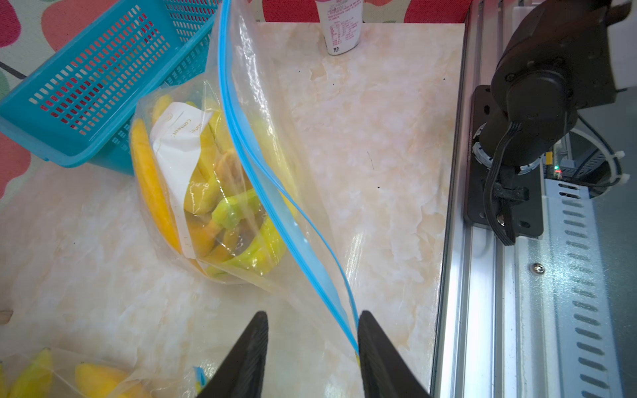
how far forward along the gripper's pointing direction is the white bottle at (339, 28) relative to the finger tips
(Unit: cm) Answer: 38.4 cm.
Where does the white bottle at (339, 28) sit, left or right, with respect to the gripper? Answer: Right.
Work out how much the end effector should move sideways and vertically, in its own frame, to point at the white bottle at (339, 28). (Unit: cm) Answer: 4.2 cm to the right / 15.2 cm up.
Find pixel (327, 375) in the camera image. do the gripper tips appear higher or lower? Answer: Higher.
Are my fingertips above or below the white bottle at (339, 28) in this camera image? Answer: Below.
